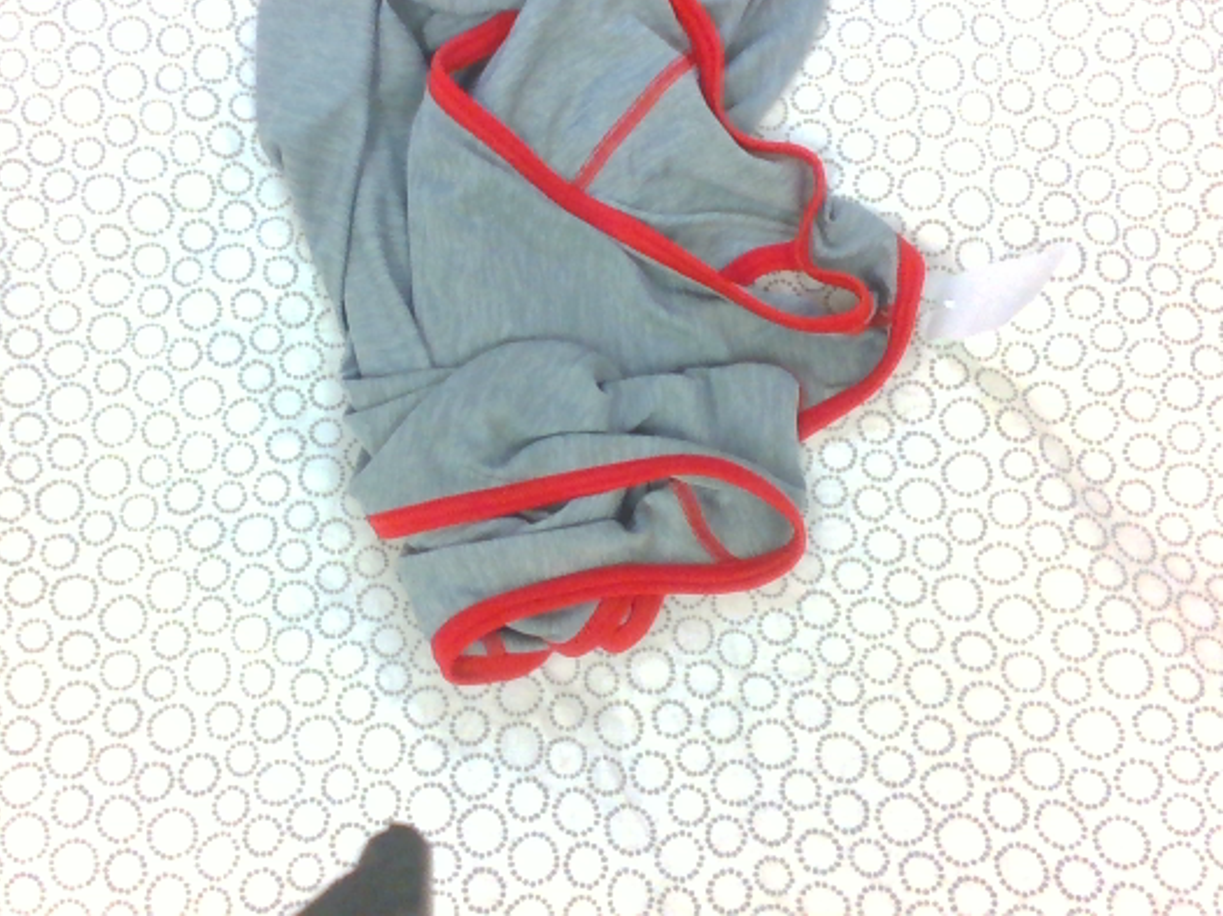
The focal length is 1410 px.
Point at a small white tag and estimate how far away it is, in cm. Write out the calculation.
Location: (993, 292)
Endpoints: (991, 264), (1005, 325)
Span in the image = sqrt((1005 - 991)^2 + (325 - 264)^2) = 63 px
Physical span ≈ 2.2 cm
Distance from the camera = focal length * physical span / span in the image = 1410 * 2.2 / 63 = 49.2 cm
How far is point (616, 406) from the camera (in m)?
0.452
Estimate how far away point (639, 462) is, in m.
0.439
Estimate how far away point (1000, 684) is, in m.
0.472
